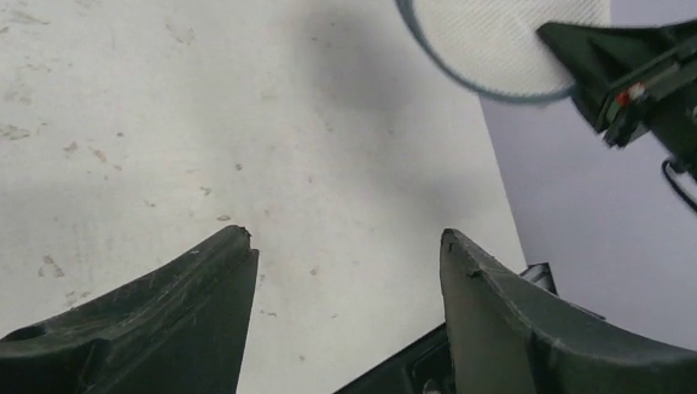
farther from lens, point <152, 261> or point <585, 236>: Point <585, 236>.
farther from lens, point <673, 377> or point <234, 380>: Point <234, 380>.
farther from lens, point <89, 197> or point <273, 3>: Point <273, 3>.
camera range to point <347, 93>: 53.7 centimeters.
